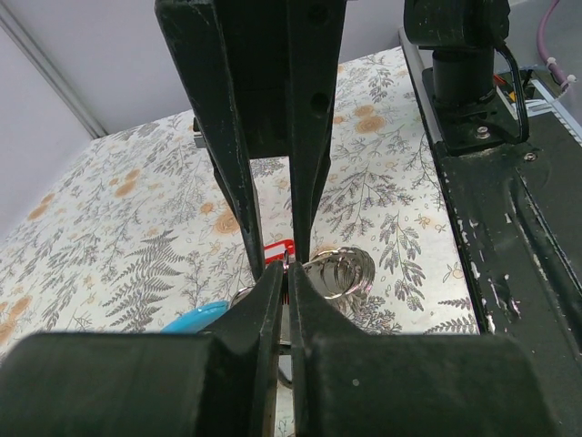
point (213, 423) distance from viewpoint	4 centimetres
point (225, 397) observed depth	4 centimetres
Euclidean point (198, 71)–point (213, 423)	13 centimetres
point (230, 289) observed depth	35 centimetres
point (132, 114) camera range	84 centimetres
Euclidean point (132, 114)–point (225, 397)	93 centimetres
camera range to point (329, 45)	13 centimetres
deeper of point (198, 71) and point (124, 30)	point (124, 30)
